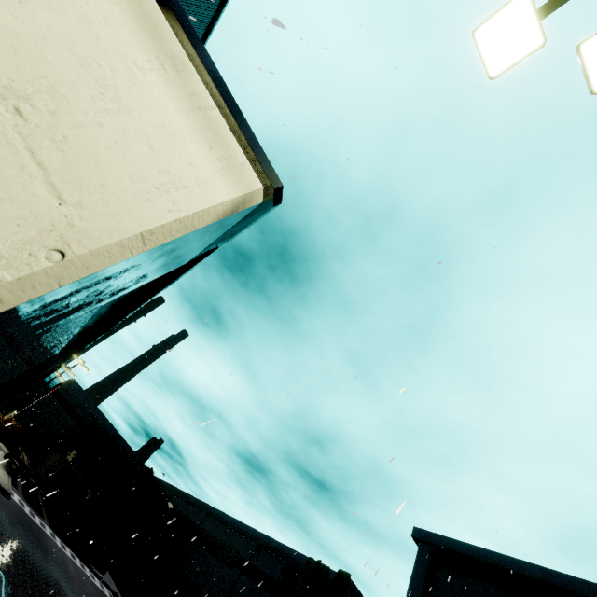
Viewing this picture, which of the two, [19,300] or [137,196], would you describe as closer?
[19,300]

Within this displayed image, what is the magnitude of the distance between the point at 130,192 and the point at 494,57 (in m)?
5.42

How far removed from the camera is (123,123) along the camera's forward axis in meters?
1.01

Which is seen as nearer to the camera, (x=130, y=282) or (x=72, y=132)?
(x=72, y=132)

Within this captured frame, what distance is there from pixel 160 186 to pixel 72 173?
252 mm

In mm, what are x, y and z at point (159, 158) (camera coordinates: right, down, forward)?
(-495, -502, 1067)

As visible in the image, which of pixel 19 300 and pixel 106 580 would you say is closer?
pixel 19 300

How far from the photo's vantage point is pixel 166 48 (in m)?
1.21

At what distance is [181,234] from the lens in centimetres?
110

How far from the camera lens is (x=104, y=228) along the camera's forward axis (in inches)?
35.0

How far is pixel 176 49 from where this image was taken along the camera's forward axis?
1.24m

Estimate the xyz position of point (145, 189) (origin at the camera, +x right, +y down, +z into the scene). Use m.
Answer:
(-0.52, -0.36, 1.00)

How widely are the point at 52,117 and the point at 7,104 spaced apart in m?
0.09

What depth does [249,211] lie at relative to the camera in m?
1.48

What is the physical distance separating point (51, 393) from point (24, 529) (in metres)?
31.4

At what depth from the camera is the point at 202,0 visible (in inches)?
411

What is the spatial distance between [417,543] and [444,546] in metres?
2.37

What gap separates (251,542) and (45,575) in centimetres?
1752

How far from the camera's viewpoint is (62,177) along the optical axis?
2.78 ft

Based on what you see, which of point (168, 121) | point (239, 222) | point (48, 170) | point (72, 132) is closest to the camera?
point (48, 170)

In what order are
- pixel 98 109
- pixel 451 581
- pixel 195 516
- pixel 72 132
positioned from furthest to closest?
pixel 195 516 > pixel 451 581 > pixel 98 109 > pixel 72 132

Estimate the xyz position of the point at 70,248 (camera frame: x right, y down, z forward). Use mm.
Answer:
(-626, -137, 819)

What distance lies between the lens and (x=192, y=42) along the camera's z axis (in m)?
1.24
